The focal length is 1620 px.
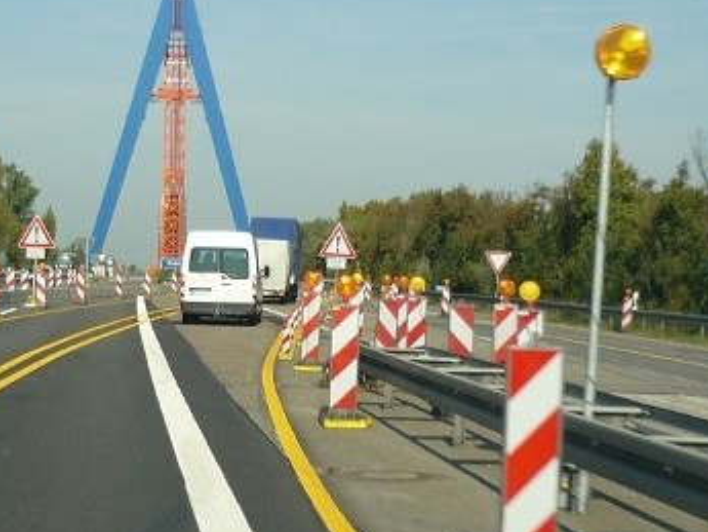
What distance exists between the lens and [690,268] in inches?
2235

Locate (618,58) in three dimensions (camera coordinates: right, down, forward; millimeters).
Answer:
(1611, -1261, 10286)

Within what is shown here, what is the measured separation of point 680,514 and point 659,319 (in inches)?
1431

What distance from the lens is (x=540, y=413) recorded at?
27.5ft

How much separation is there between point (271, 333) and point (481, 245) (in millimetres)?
38570

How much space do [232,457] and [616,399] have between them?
3443 millimetres

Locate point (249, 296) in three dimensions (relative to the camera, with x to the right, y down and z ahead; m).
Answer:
(-2.74, 0.80, 42.38)

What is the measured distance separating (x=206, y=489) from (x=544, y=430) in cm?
420

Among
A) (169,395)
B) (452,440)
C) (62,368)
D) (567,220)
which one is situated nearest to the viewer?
(452,440)

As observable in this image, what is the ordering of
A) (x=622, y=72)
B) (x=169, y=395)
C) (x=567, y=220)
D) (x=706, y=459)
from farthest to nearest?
(x=567, y=220)
(x=169, y=395)
(x=622, y=72)
(x=706, y=459)

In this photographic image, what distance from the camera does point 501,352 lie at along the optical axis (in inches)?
803

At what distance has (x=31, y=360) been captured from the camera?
26234mm

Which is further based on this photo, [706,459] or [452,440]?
[452,440]

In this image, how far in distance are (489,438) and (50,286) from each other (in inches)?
2296

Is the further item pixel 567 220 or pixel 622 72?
pixel 567 220

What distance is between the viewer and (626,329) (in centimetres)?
5122

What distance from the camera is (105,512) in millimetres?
10723

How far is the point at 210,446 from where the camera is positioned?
14.7 meters

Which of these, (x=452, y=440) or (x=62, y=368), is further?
(x=62, y=368)

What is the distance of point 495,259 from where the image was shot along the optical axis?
140 feet

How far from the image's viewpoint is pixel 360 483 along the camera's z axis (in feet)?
41.0

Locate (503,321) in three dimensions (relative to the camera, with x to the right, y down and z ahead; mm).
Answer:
(1836, 694, 20261)

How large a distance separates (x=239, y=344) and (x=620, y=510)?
2251 cm
